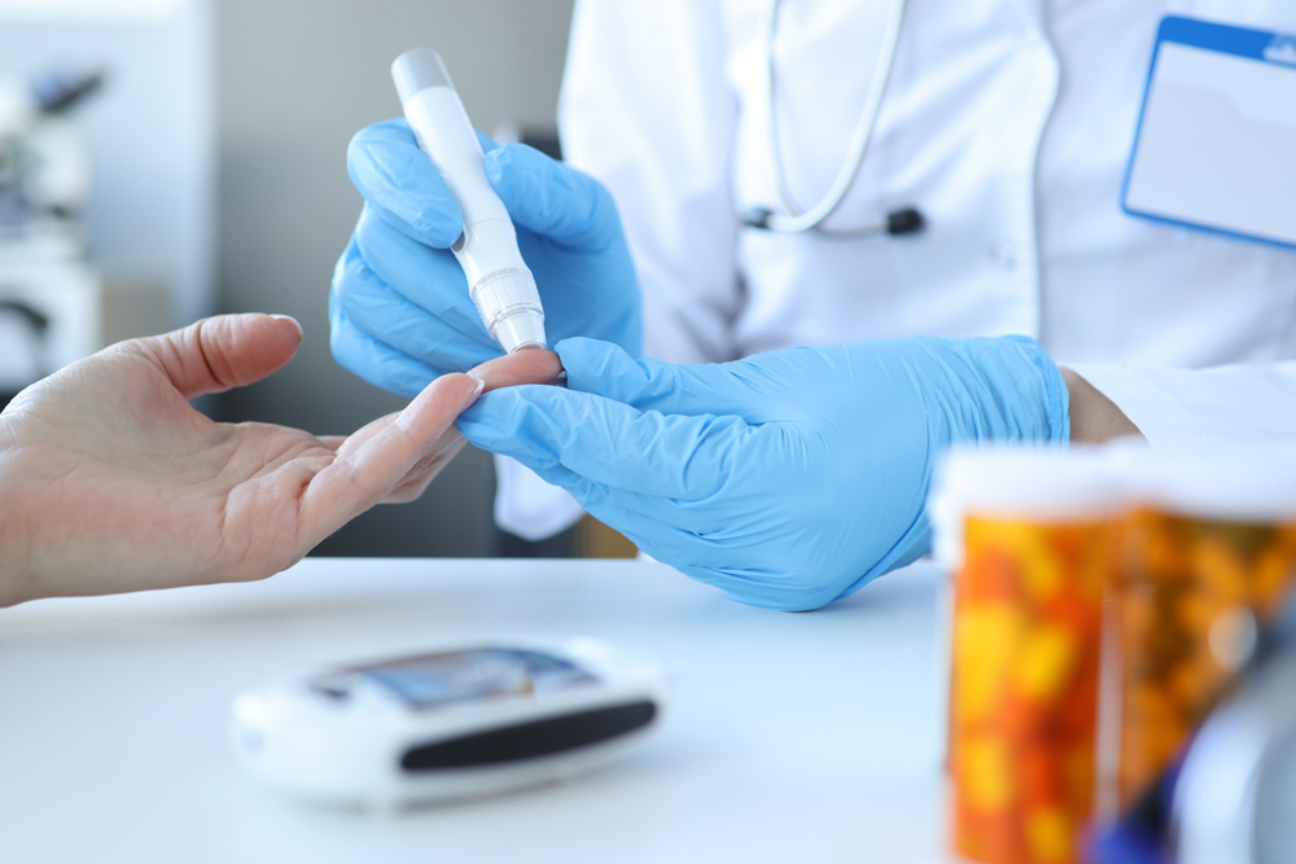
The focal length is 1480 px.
The object referred to as the blood glucose meter is roughly nine centimetres long.
In this photo, of the yellow capsule located at (1045, 662) and the blue nitrile glove located at (770, 450), the more distant one is the blue nitrile glove.
In real life, the white lancet pen is about eleven centimetres long.
In camera coordinates, the white lancet pen has a depth of fifty-two centimetres.
A string stretched from the blue nitrile glove located at (770, 450) to the white lancet pen located at (474, 198) would measure fifteen centimetres.
